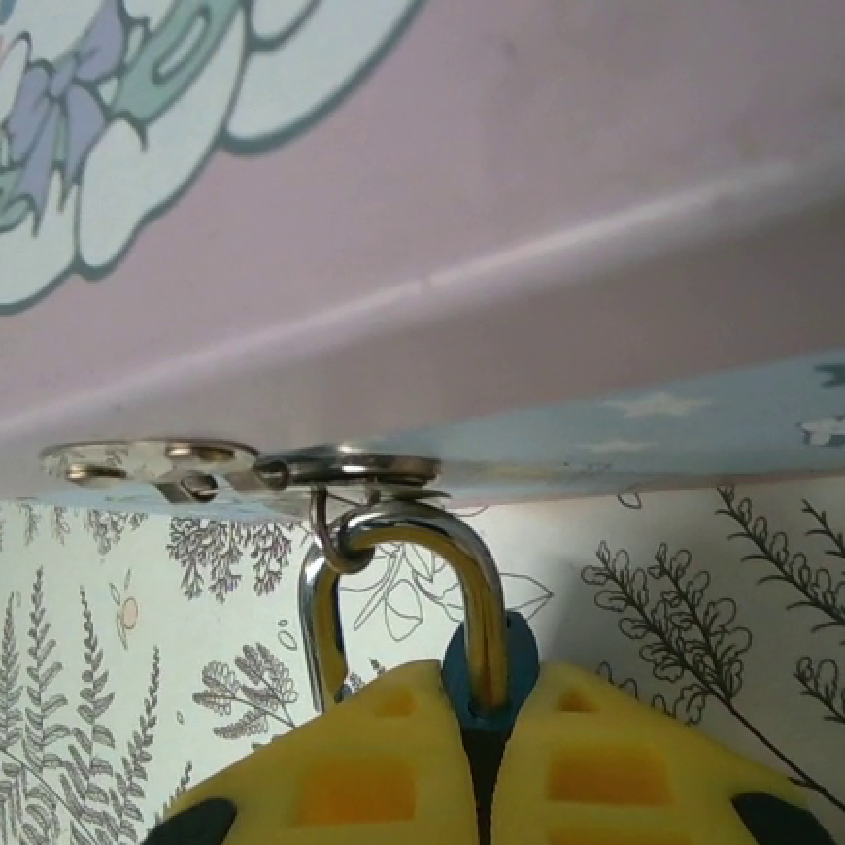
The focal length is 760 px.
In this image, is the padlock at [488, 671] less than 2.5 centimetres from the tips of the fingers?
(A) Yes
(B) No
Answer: (A)
